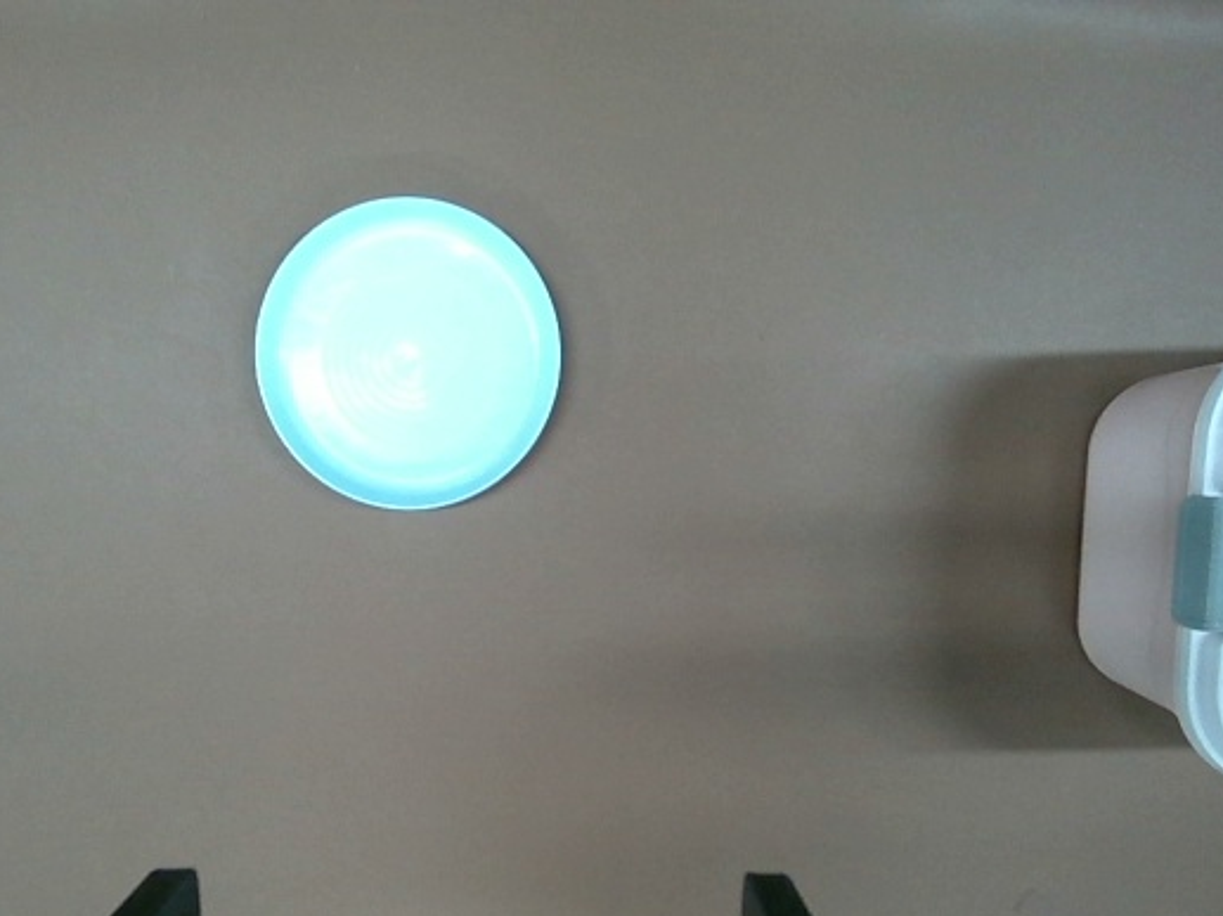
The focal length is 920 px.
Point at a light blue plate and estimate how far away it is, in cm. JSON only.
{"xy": [408, 325], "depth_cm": 56.4}
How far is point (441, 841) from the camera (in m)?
0.620
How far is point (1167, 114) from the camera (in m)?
0.550
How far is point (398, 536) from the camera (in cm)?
58.9
